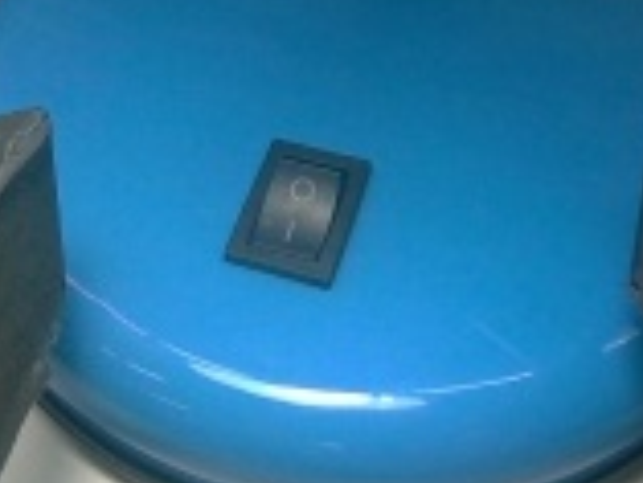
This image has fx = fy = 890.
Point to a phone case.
I can't see the phone case here.

Tell me the distance between the camera and the black rocker switch. I need it in cm. Answer in a sentence.
The camera sees the black rocker switch at a depth of 12.4cm.

Distance of the spot at pixel (174, 276) from the lens? I need it in cm. Answer in a sentence.
From the viewpoint of this photo, the spot at pixel (174, 276) is 12.1cm away.

